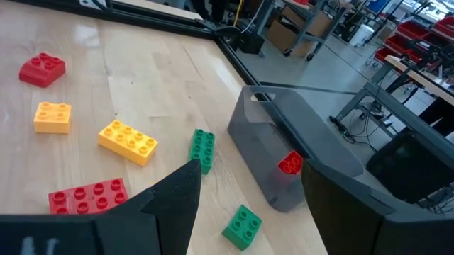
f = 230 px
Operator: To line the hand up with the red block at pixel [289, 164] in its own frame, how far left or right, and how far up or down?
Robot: Right: 8.5cm, down: 12.4cm.
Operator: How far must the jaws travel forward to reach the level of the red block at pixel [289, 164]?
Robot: 22.3cm.
